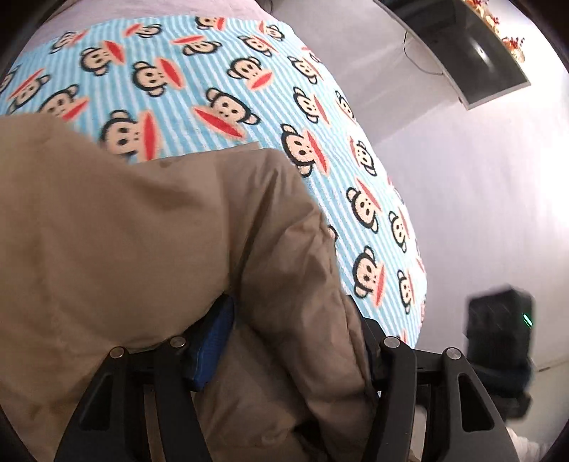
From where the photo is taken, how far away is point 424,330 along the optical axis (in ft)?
3.92

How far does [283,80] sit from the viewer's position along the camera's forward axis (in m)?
0.30

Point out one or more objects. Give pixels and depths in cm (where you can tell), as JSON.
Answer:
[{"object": "tan padded jacket", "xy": [142, 231]}, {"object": "blue striped monkey-print blanket", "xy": [220, 71], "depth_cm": 23.8}, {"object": "black box", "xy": [498, 326]}, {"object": "wall-mounted TV", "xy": [472, 46]}]

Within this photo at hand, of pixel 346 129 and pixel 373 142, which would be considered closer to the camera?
pixel 346 129

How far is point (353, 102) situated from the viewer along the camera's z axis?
0.98m

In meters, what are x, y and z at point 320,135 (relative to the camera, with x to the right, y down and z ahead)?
(0.054, -0.168, 0.312)

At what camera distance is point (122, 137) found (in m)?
0.16

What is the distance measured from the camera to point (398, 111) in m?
0.85

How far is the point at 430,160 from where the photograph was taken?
2.809 ft

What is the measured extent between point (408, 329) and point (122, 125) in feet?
1.74

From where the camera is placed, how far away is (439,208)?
3.005ft

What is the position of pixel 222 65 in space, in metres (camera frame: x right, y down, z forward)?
(-0.097, -0.268, 0.242)

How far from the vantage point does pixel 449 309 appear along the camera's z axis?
3.378ft

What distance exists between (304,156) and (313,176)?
0.03 metres

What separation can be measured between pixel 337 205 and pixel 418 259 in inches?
10.55

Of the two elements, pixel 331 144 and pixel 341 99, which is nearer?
pixel 331 144

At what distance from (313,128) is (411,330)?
0.41 m

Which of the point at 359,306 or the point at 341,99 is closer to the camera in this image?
the point at 359,306
